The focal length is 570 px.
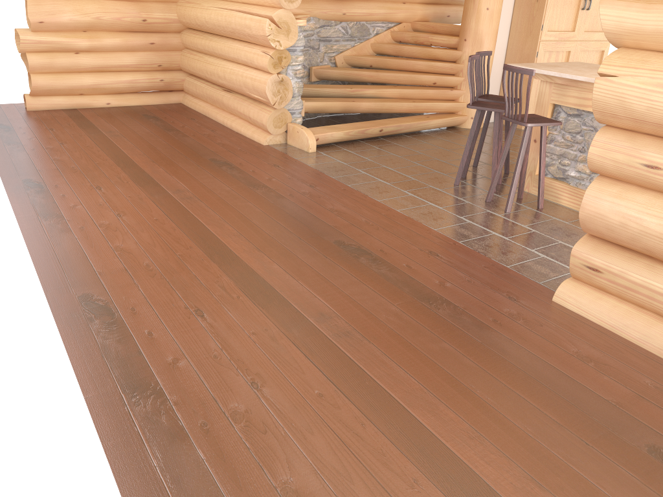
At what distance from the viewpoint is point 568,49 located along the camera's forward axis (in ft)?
29.2

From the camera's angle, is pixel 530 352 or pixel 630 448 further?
pixel 530 352

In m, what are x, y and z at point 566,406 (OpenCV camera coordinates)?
(1.19, 0.80, 2.90)

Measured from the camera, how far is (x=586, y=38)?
355 inches

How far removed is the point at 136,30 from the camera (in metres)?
8.88

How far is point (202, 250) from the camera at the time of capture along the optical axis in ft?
14.3

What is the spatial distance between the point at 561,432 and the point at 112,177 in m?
4.84

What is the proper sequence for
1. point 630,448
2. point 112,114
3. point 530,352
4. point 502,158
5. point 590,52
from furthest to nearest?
point 590,52 > point 112,114 > point 502,158 > point 530,352 > point 630,448

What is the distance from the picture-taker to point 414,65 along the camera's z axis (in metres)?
8.78

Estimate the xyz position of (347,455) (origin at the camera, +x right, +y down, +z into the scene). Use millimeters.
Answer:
(70, 911, 2520)

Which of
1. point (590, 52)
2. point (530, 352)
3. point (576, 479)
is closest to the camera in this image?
point (576, 479)

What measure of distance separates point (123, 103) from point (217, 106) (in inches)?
66.6

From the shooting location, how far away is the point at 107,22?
853 cm

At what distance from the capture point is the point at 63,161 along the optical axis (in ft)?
20.6

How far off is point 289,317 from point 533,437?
155cm

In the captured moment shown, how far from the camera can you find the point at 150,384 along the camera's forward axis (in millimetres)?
2900

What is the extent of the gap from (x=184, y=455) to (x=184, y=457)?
0.4 inches

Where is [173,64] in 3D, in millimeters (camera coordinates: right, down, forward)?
(-2581, -3003, 9361)

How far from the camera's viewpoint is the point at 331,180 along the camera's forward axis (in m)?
6.14

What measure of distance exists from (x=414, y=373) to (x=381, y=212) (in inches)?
96.1

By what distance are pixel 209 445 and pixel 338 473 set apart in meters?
0.58

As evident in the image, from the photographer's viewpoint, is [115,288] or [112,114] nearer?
[115,288]

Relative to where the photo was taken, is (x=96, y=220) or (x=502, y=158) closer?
(x=96, y=220)
